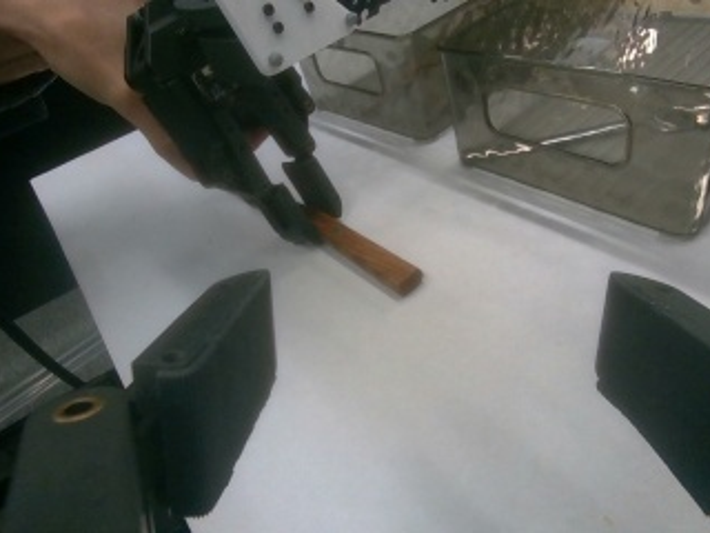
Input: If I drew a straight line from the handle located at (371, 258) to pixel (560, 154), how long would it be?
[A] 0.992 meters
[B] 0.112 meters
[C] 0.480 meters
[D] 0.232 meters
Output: B
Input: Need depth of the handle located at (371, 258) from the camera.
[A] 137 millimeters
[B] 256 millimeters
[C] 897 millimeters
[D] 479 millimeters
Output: B
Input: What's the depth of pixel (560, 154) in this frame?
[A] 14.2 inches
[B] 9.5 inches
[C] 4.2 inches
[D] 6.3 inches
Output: B
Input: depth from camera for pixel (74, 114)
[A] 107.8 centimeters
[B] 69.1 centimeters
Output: A
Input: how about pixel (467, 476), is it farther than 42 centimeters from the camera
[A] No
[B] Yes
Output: A
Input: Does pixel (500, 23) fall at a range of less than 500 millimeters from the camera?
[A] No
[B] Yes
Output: B
